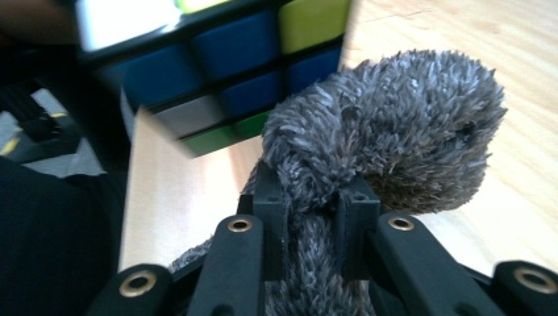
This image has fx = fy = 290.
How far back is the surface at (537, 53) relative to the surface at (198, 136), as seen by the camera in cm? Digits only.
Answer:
16.2
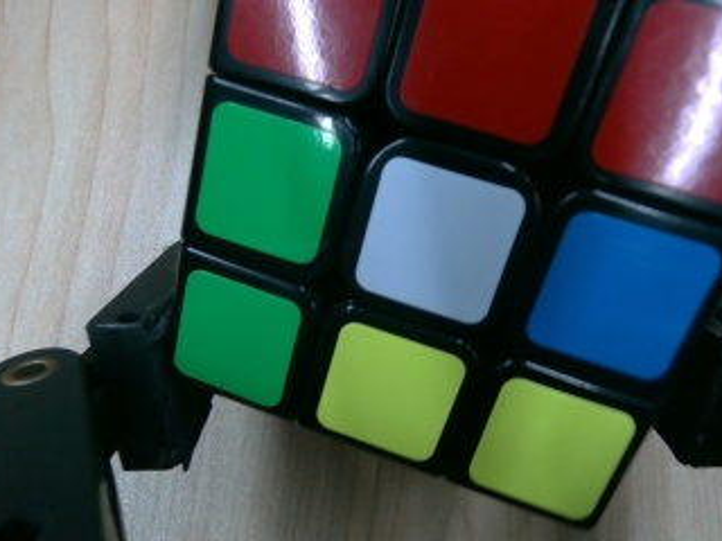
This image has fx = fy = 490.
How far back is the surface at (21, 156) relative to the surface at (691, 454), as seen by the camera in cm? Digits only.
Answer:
6.7
